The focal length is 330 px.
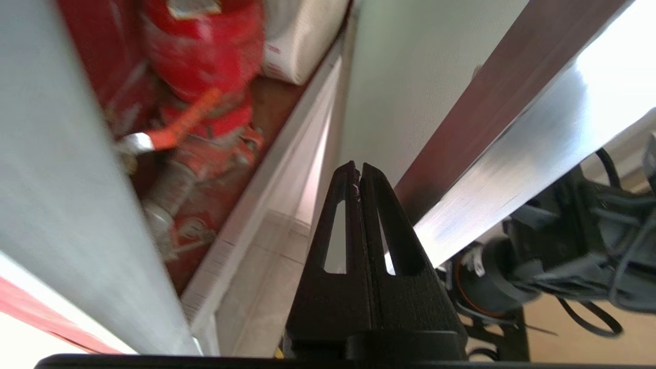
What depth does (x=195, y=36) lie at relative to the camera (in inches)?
10.22

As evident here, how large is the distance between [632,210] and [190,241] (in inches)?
16.03

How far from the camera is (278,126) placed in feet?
1.60

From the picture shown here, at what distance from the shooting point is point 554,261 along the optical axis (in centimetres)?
28.8

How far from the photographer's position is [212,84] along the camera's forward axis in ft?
0.99

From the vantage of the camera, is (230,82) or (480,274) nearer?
(230,82)

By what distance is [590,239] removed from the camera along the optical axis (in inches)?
10.07

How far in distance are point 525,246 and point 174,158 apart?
370 millimetres

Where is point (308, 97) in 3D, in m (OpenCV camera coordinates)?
(-0.030, -0.145, 0.530)

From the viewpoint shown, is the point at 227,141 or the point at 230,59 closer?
the point at 230,59

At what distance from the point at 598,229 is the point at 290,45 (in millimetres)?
396

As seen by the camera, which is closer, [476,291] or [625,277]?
[625,277]

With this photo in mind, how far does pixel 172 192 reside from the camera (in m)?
0.34

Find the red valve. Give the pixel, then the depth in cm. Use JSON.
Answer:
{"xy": [204, 57], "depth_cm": 27.5}

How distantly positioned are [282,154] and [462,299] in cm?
30.3

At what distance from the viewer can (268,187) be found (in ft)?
1.40

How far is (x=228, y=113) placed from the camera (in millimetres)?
351

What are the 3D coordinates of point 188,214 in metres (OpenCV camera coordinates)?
(-0.160, 0.030, 0.381)
